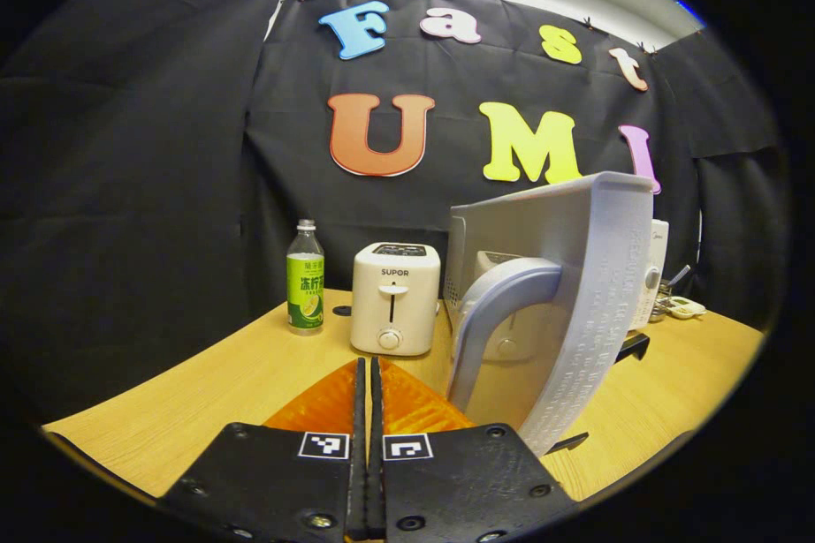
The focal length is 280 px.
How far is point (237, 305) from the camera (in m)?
0.743
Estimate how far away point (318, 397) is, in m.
0.103
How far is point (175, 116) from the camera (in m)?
0.520
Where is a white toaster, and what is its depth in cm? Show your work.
Pixel: (395, 266)
Opposite edges: (353, 296), (437, 301)
Size in the image = sqrt((437 - 353)^2 + (301 - 296)^2) = 84 px
True size ≈ 11.0 cm
Distance from the camera = focal length * true size / size in the image = 280 * 11.0 / 84 = 36.7 cm
